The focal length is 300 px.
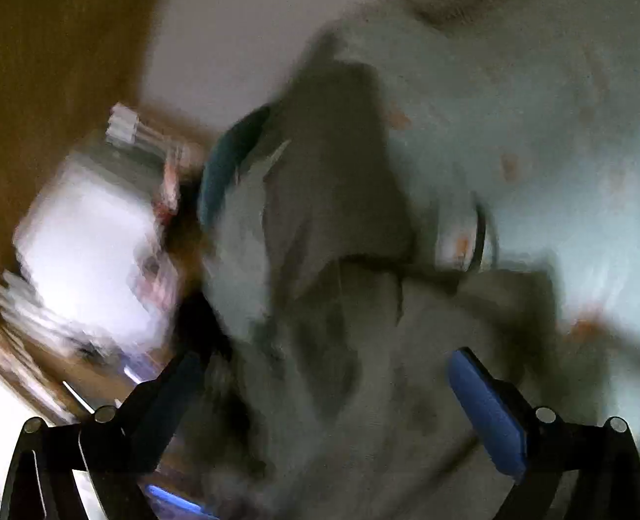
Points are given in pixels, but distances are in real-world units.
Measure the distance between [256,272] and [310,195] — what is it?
359mm

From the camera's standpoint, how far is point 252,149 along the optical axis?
3.367 feet

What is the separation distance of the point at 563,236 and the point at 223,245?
0.873 meters

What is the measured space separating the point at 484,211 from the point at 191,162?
5.076 feet

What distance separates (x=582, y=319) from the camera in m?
0.135

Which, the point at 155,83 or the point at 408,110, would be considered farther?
the point at 155,83

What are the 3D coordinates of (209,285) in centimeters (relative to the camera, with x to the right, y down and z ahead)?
(-35.9, 8.2, 93.6)

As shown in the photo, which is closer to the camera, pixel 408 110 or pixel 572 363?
pixel 572 363

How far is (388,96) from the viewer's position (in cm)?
39.7

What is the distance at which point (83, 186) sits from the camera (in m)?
2.032

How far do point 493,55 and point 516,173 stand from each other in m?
0.208

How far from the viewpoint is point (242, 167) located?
1.021 metres

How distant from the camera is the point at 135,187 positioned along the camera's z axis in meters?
2.115

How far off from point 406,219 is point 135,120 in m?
1.549

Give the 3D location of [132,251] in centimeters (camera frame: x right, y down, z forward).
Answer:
(-154.3, -8.3, 216.5)

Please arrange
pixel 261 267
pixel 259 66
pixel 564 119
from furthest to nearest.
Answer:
pixel 259 66 > pixel 261 267 > pixel 564 119

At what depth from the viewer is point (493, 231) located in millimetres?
237

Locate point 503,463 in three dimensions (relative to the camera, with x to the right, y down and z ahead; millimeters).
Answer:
(52, 57, 59)

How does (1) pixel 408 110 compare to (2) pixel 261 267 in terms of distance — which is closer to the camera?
(1) pixel 408 110

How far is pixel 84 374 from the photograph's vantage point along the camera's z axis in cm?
76.7

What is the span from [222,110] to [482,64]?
1202mm

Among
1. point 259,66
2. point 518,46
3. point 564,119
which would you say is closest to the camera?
point 564,119

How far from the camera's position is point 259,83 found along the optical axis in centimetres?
107.1
